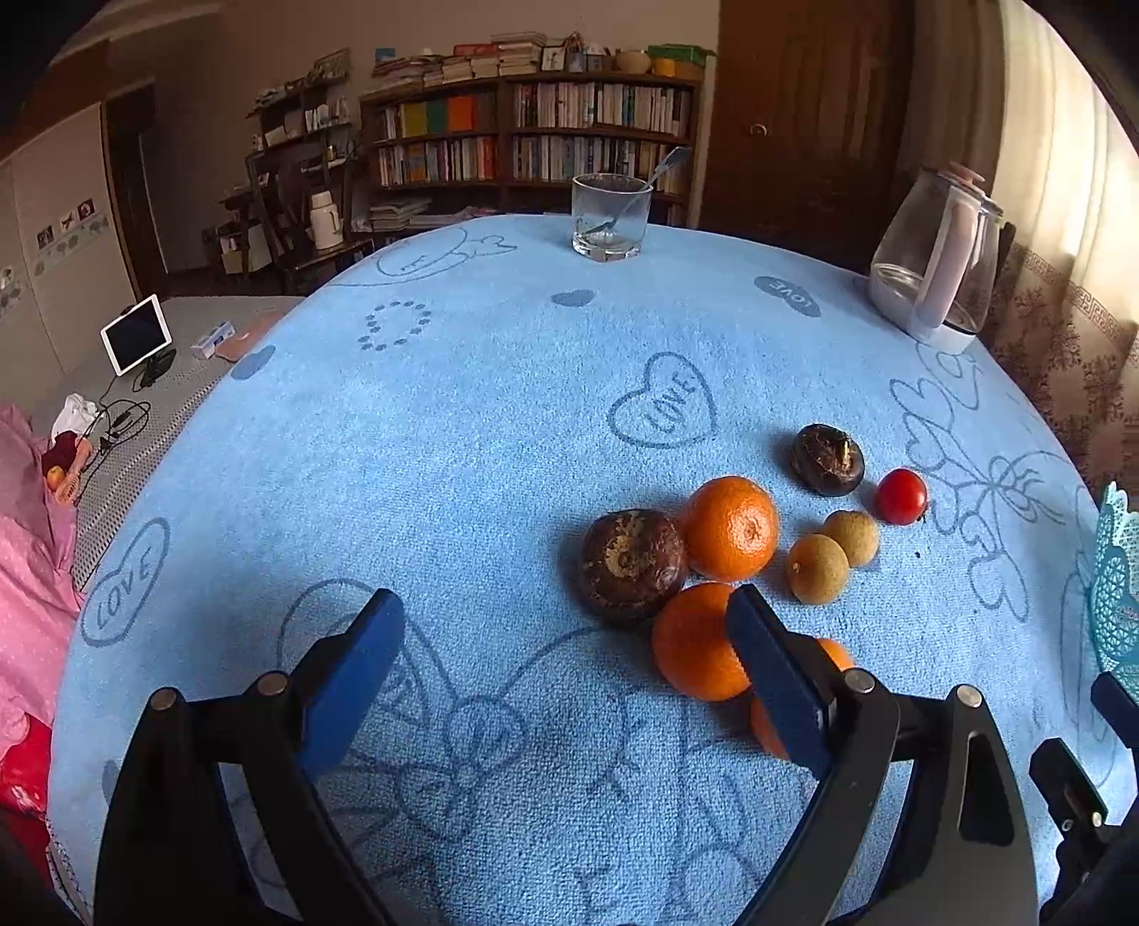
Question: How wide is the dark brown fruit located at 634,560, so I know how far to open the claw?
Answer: That'd be about 3.7 centimetres.

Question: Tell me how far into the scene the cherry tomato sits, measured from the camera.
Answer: About 17.0 centimetres.

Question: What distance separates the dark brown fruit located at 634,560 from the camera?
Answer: Close to 14.4 centimetres.

